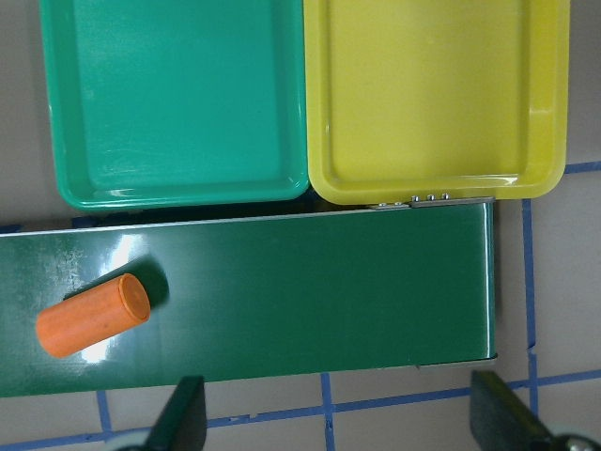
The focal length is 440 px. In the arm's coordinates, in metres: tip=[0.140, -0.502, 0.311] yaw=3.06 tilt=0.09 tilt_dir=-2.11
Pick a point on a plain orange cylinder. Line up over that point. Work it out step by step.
Plain orange cylinder: pixel (115, 305)
Where the gripper would land: (306, 280)
Gap right in the picture: about -0.164 m
Gap up in the picture: about -0.014 m
Picture right, in the arm's axes = (cos(yaw), sin(yaw)) = (cos(3.06), sin(3.06)) = (-0.997, 0.082)
Picture up, in the arm's axes = (-sin(yaw), cos(yaw)) = (-0.082, -0.997)
Move = gap right * picture right + gap up * picture up = -0.164 * (-0.997, 0.082) + (-0.014) * (-0.082, -0.997) = (0.165, 0.001) m
Goal = tip + move = (0.140, -0.502) + (0.165, 0.001) = (0.305, -0.501) m
Length of the move = sqrt(0.165^2 + 0.001^2) = 0.165 m
Already lined up (within 0.02 m)? 0.165 >= 0.02, so no
